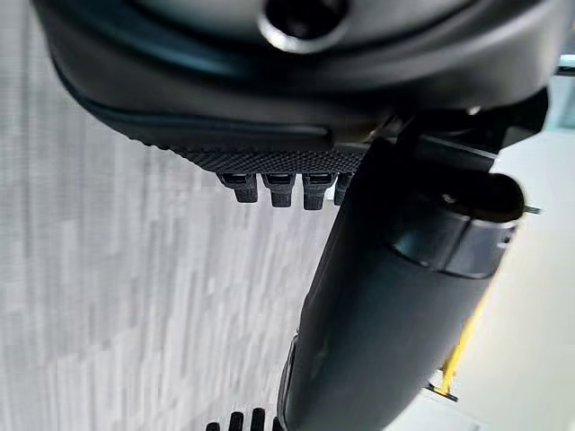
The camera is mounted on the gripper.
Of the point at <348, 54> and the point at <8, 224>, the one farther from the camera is the point at <8, 224>.
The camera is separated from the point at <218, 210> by 109.2 cm.
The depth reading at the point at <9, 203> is 53.8 cm.
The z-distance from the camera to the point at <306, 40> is 4.2 cm.
